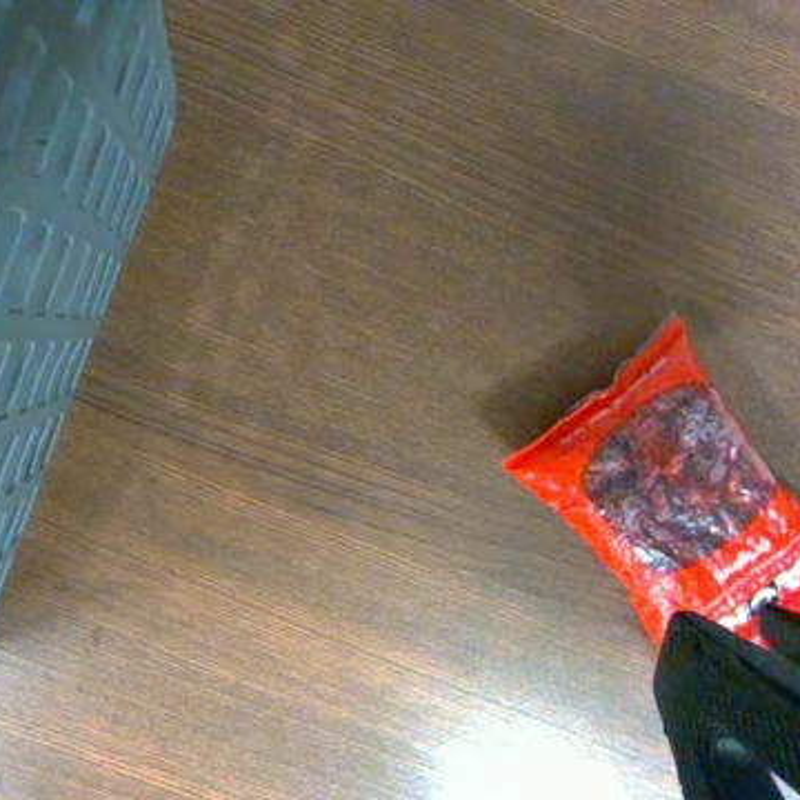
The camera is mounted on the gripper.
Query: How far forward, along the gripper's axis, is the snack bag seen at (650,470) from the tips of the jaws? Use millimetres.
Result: 221 mm
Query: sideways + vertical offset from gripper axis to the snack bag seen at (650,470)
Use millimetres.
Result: Right by 162 mm / down by 107 mm
